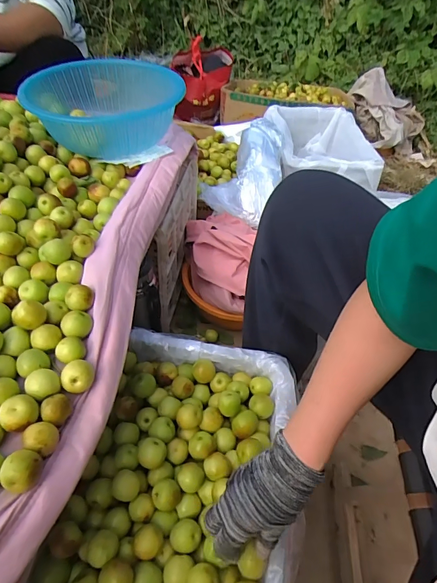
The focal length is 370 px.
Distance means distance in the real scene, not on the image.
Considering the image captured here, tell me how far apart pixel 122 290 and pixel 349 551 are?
56.5cm

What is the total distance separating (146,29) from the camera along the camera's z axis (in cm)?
189.6

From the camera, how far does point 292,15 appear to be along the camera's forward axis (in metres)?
1.933

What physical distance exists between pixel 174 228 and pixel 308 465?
52.2 cm

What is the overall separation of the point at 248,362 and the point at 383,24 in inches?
83.21

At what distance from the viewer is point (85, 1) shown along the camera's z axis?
5.808 ft

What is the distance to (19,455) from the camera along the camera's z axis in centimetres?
31.5

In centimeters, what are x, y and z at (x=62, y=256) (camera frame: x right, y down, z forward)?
(-20.2, -4.5, 47.8)

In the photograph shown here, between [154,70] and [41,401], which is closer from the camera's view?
[41,401]

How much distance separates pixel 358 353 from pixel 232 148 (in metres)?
1.002

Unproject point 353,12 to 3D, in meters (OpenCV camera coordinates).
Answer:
(0.701, -1.446, 1.919)

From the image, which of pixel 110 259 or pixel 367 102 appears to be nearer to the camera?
pixel 110 259

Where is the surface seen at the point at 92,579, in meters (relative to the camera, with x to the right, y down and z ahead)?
(-0.133, 0.303, 0.389)

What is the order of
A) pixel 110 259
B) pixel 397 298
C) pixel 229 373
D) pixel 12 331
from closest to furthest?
pixel 397 298
pixel 12 331
pixel 110 259
pixel 229 373

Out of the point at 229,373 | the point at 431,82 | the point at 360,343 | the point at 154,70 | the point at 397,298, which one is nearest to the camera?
the point at 397,298

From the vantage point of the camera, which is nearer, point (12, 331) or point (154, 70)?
point (12, 331)

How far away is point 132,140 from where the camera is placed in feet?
2.124

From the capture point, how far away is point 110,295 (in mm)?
464

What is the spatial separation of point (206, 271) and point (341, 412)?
0.483 metres

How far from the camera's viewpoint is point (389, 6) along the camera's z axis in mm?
1839

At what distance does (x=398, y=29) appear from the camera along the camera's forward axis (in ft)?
6.106

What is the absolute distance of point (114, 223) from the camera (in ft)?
1.728

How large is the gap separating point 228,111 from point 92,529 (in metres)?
1.524
